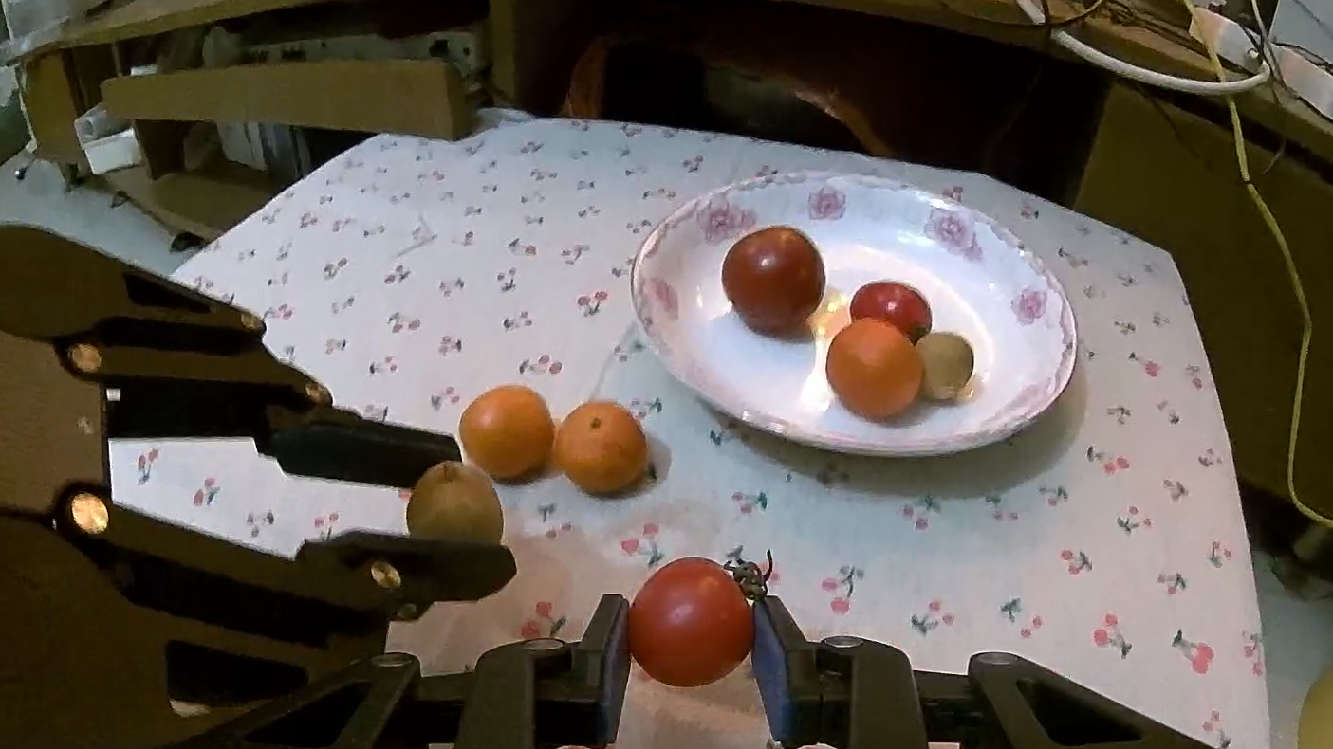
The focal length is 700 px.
Input: If x were measured leftward from the right edge, which of the white plate at <987, 290> and the image centre would have the higher x, the centre or the object?
Output: the centre
Input: If this image were mirrored top-to-bottom, would the small red tomato at <892, 303> then be to the left or right of the large dark tomato at <692, 615>?
Output: right
Input: Pick the item nearer the photo's right edge: the small red tomato at <892, 303> or the large dark tomato at <692, 615>?
Output: the small red tomato
Input: If one arm comes in from the left edge of the photo and another from the right, which arm is nearer to the white plate at <987, 290>, left or right?
Output: right
Input: Under the rule 'ignore the large dark tomato at <692, 615> unless it is the nearer of it and the small red tomato at <892, 303> to the lens', is the large dark tomato at <692, 615> ignored?
Output: no
